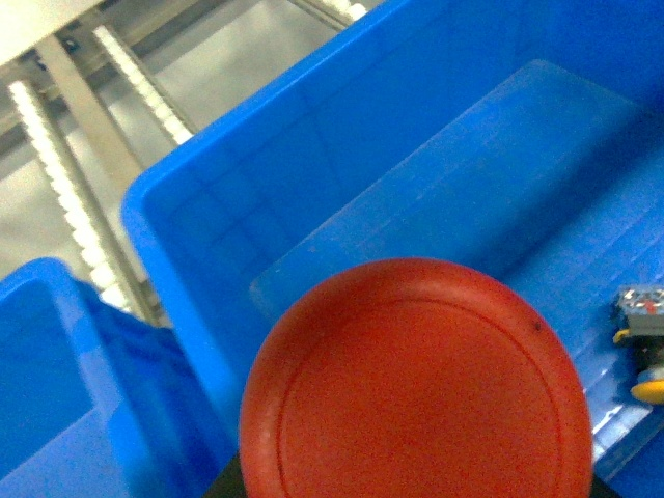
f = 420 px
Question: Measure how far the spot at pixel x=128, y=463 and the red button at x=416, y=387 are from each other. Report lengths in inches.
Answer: 6.6 inches

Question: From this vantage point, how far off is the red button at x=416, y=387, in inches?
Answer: 2.8 inches

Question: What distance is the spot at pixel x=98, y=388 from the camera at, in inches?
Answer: 8.0 inches

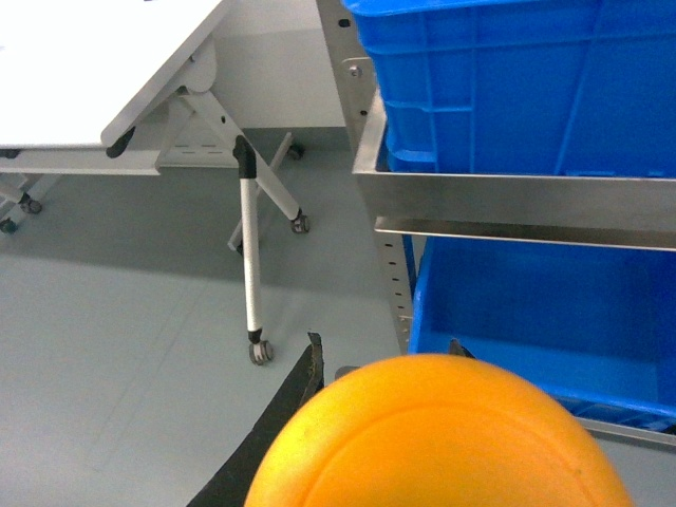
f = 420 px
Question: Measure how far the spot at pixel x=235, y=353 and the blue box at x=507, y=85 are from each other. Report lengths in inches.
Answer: 40.9 inches

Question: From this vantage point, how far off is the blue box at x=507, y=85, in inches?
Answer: 10.9 inches

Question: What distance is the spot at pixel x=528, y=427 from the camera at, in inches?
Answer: 2.7 inches

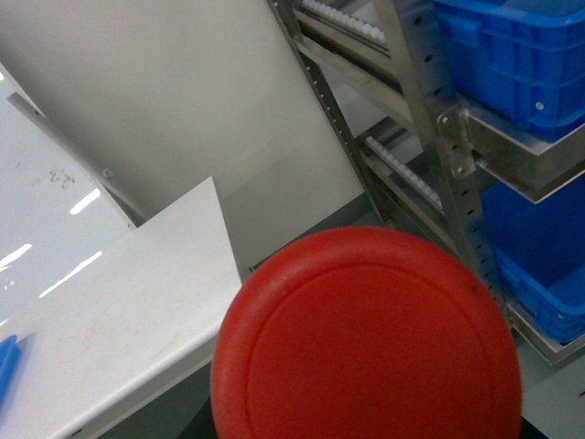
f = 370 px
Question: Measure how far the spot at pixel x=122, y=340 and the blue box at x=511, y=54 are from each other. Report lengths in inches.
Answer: 28.8 inches

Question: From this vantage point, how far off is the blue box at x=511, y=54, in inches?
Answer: 16.4 inches

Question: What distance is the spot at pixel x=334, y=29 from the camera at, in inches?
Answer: 34.0 inches

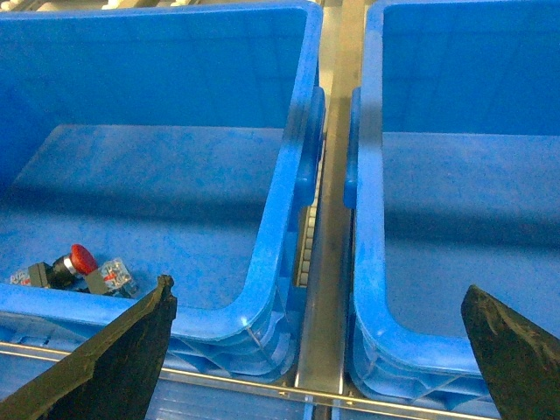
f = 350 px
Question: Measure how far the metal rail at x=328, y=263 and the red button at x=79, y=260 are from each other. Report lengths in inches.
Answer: 9.7 inches

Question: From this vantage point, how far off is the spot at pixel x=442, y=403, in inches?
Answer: 9.8 inches

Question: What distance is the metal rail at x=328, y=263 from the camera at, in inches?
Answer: 13.1 inches

